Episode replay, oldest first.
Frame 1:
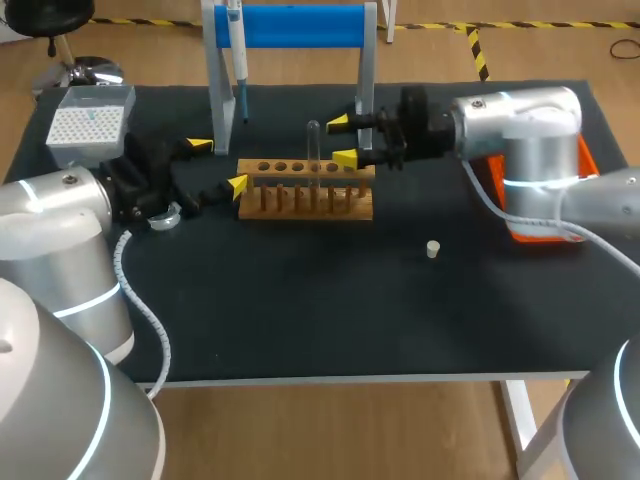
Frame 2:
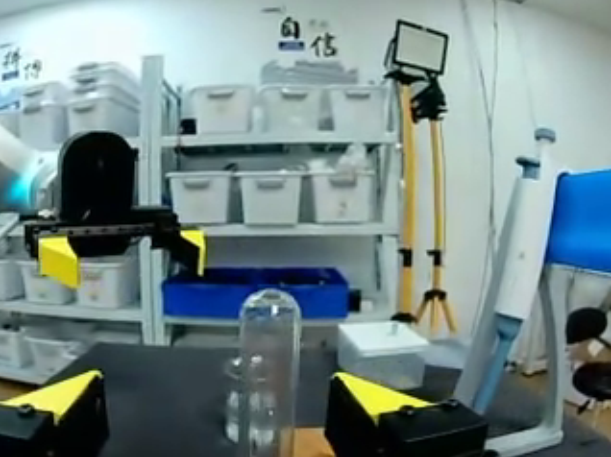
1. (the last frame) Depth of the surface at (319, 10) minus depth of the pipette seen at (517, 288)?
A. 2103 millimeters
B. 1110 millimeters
A.
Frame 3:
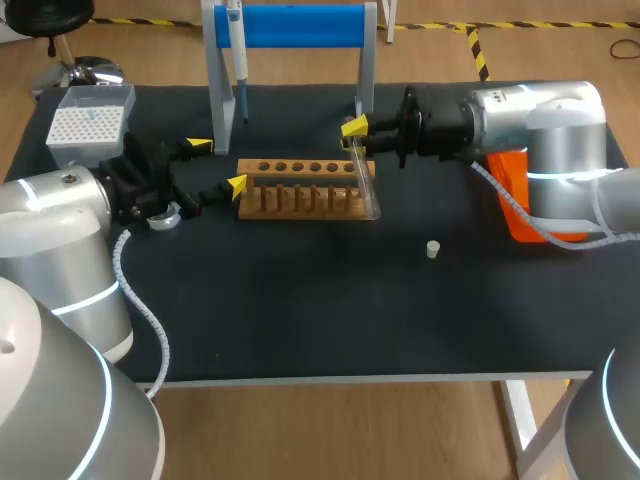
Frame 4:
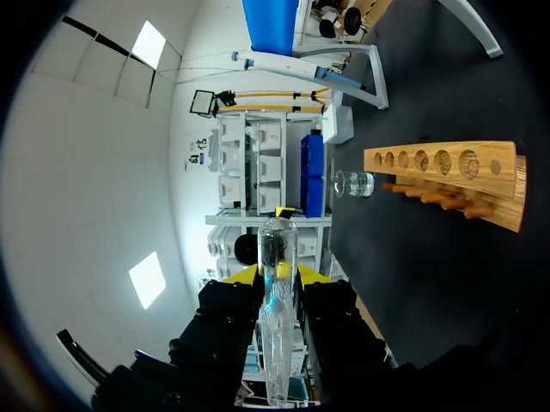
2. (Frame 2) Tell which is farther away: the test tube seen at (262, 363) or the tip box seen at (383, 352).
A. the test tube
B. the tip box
B.
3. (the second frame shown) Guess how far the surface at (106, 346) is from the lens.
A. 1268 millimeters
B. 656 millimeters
B.
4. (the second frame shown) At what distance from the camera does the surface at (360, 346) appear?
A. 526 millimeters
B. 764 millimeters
A.
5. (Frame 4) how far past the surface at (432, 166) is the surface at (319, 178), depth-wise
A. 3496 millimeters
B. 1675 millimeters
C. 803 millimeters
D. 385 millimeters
B.
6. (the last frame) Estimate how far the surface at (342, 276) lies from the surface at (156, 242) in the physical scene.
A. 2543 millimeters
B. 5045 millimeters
A.
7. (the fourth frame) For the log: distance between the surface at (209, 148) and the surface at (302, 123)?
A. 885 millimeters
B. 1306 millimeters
B.
